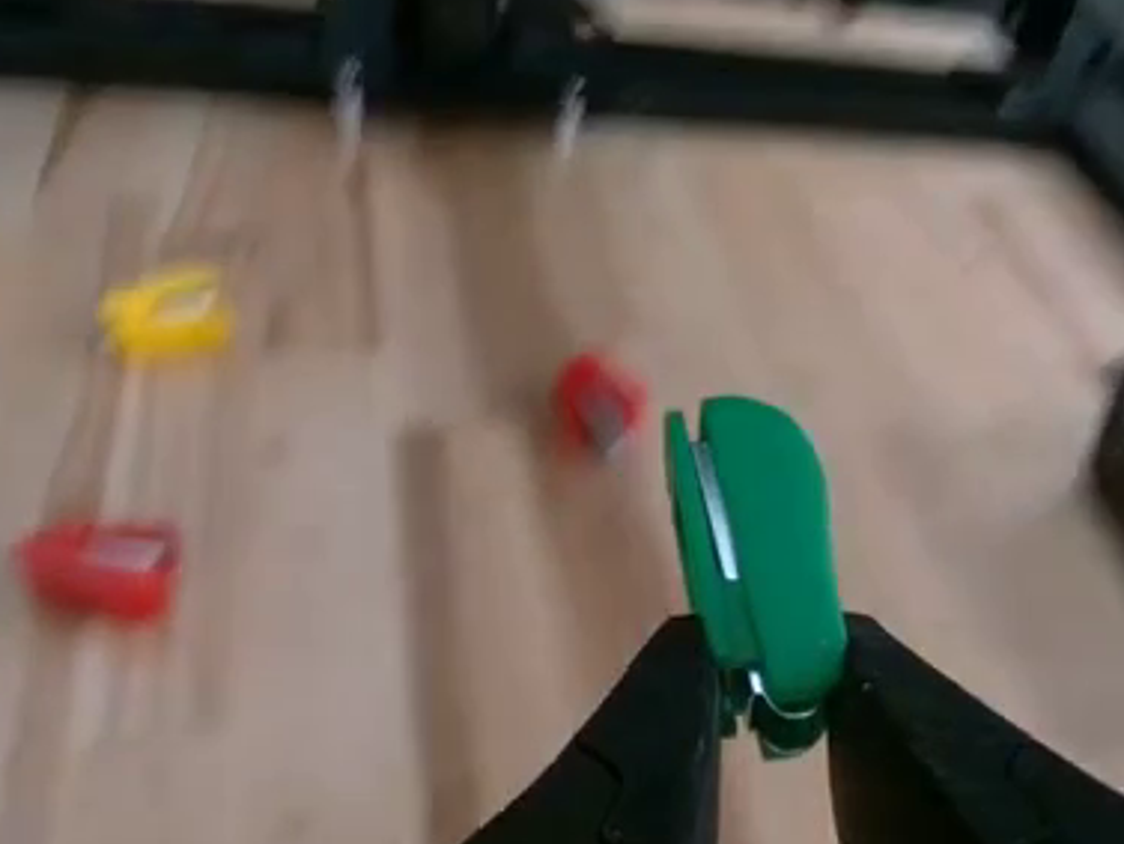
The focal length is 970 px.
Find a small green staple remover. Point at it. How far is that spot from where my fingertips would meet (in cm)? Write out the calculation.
Where the fingertips would meet: pixel (782, 658), depth: about 10.9 cm
Small green staple remover: pixel (746, 472), depth: about 10.7 cm
Ahead = object depth - fingertip depth = 10.7 - 10.9 = -0.2 cm
Right of the fingertips: about -0.4 cm
Down from the fingertips: about -2.1 cm
Distance = sqrt(ahead^2 + right^2 + down^2) = sqrt((-0.2)^2 + (-0.4)^2 + (-2.1)^2) = 2.1 cm
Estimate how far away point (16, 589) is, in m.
0.272
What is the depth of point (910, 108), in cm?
57.4
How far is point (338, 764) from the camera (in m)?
0.258
